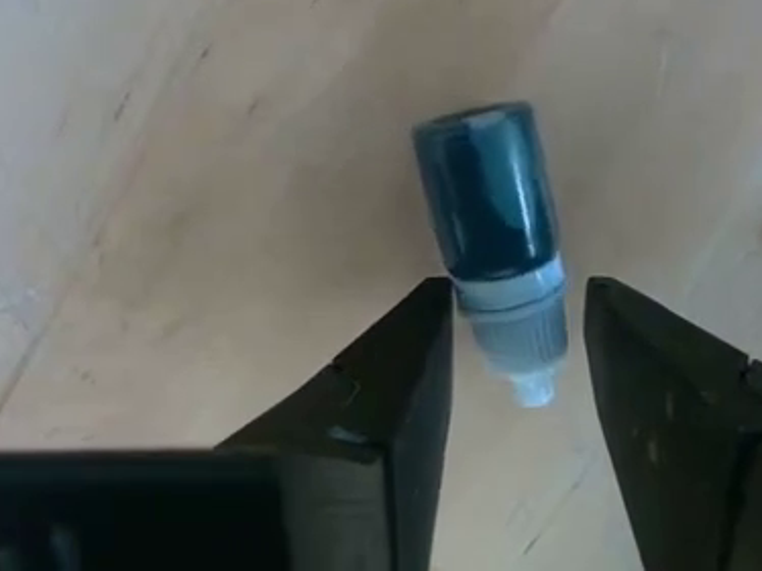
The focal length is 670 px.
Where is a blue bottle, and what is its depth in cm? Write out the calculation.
Position in the image: (487, 202)
Endpoints: (446, 271), (559, 246)
Apparent span = sqrt((559 - 446)^2 + (271 - 246)^2) = 116 px
Physical span ≈ 1.8 cm
Distance = focal length * physical span / apparent span = 670 * 1.8 / 116 = 10.4 cm
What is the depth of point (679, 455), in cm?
7.4
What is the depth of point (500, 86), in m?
0.109
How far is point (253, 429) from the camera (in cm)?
6.1
